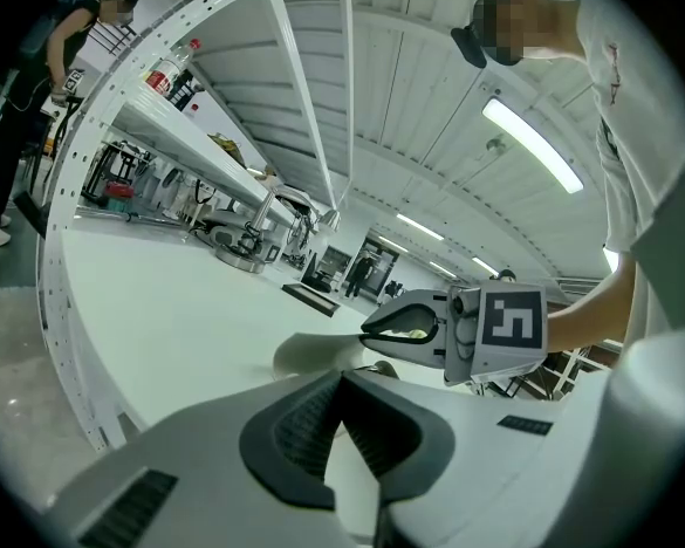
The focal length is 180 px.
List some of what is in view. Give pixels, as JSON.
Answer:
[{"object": "case", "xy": [315, 354]}]

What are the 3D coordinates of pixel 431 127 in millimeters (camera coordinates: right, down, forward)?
(1085, -1793, 1671)

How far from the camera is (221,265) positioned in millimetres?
377

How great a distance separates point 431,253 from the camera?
160.58 inches

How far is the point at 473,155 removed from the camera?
1.712 meters

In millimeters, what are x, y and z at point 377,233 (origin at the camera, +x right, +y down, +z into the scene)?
(842, -972, 4149)

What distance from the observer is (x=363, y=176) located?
353.5 centimetres

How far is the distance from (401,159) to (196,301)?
3089mm

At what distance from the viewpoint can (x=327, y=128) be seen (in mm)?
1196

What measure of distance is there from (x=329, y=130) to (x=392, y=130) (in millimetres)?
1401

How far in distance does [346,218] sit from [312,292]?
3.879 meters

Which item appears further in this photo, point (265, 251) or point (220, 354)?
point (265, 251)

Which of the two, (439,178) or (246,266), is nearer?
(246,266)

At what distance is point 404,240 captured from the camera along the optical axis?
161.66 inches

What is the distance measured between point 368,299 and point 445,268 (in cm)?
212.0

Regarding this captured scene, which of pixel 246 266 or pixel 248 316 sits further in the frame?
pixel 246 266

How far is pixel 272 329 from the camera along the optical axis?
235 mm

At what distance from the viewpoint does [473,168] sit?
6.235ft
